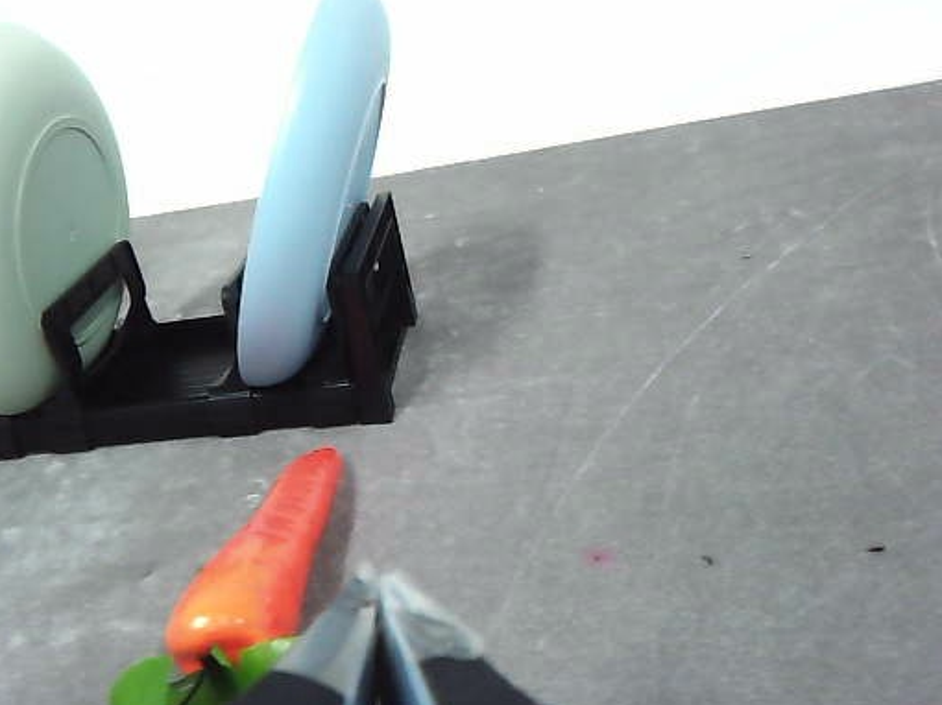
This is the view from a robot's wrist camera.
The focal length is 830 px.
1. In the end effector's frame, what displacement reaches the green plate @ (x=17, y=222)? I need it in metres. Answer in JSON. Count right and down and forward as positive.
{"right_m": -0.166, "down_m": -0.024, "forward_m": 0.280}
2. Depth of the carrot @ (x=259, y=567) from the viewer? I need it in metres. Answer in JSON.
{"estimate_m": 0.290}
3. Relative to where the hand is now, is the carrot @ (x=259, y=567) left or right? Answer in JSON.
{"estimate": "left"}
